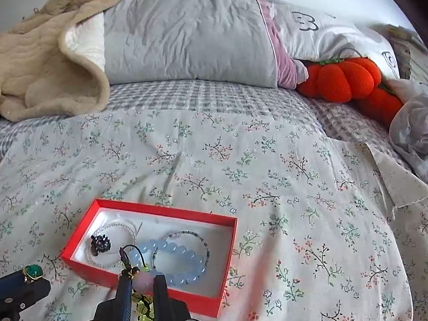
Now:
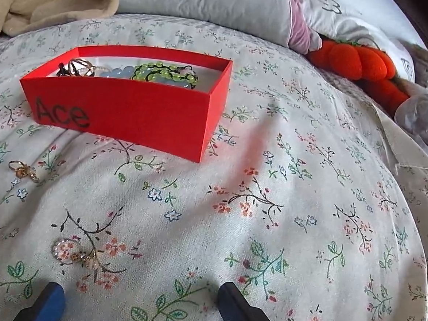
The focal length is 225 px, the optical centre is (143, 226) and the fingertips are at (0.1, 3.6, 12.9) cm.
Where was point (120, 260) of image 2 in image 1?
out of view
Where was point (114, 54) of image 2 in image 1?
[133, 209]
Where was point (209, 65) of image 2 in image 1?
[218, 222]
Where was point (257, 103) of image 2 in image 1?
[261, 218]
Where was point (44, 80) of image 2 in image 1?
[87, 267]
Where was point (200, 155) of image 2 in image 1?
[217, 313]
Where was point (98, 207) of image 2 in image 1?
out of view
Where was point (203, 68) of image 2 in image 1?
[214, 226]
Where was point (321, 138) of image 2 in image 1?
[317, 235]
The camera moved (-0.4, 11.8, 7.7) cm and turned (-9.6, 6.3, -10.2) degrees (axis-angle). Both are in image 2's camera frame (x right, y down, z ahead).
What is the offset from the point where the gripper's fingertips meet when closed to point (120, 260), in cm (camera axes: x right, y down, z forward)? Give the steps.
Same point in image 1: out of view, so can't triangulate
Depth by eye ≈ 12.3 cm
Right of the camera = (x - centre x) · depth / focal length = (120 - 143) · 12.3 / 225 = -1.3 cm
Down from the camera = (y - centre y) · depth / focal length = (260 - 226) · 12.3 / 225 = 1.9 cm
From the fingertips = (right, down, depth) - fingertips = (-1.3, 1.9, 12.3) - (0.1, 3.6, 12.9) = (-1.4, -1.7, -0.6) cm
Is that point where the fingertips would close? no
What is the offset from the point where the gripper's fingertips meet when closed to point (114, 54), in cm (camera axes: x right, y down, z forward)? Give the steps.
Same point in image 1: (133, 209)
Lens distortion: too large to triangulate
Depth by eye ≈ 19.3 cm
Right of the camera ≈ -3.1 cm
Down from the camera ≈ -18.9 cm
From the fingertips = (right, down, depth) - fingertips = (-3.1, -18.9, 19.3) - (0.1, 3.6, 12.9) = (-3.2, -22.5, 6.4) cm
Is that point where the fingertips would close? no
